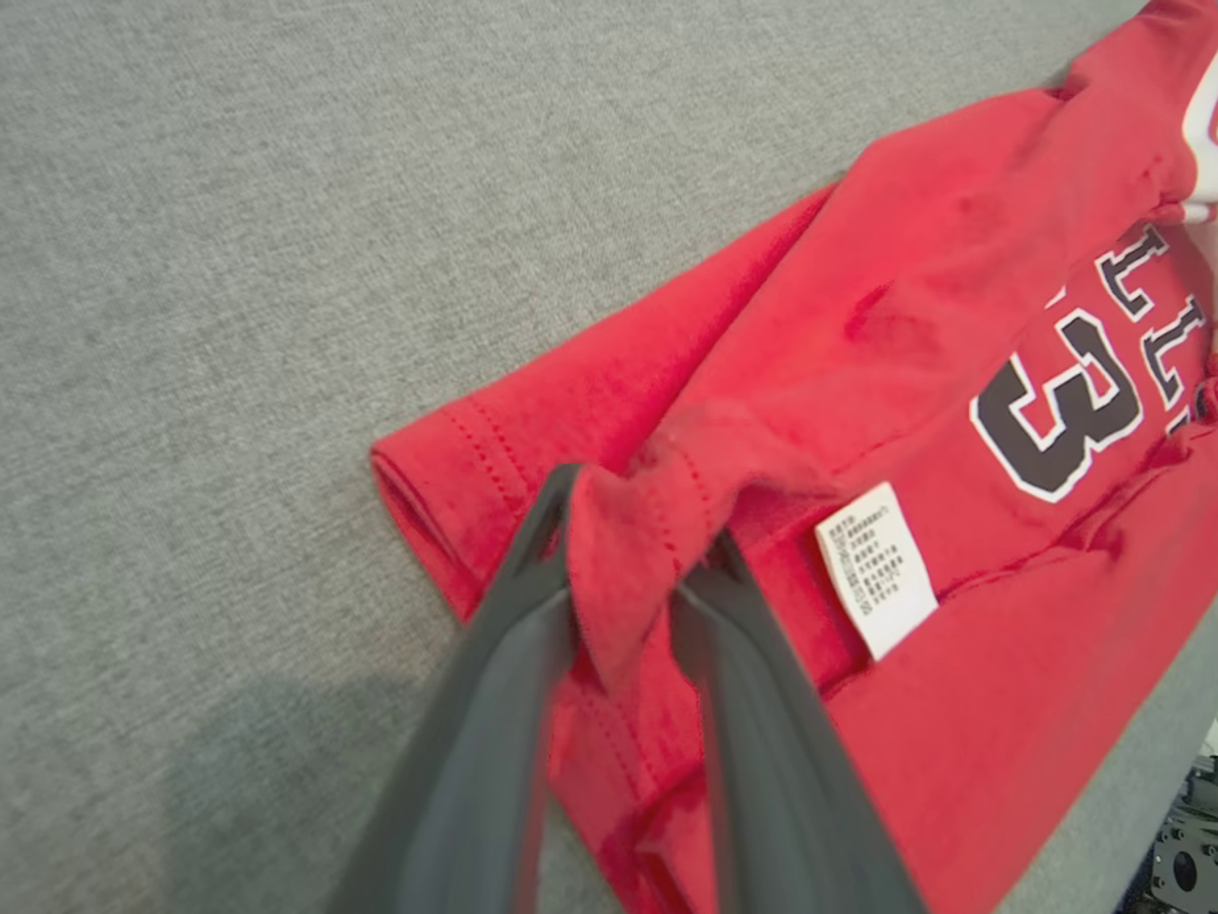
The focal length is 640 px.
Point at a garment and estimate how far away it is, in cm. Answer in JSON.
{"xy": [817, 373], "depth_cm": 14.2}
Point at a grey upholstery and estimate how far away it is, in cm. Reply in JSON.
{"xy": [167, 232], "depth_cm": 11.6}
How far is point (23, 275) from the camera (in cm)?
10.5
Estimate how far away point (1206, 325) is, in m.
0.231
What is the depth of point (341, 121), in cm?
13.6
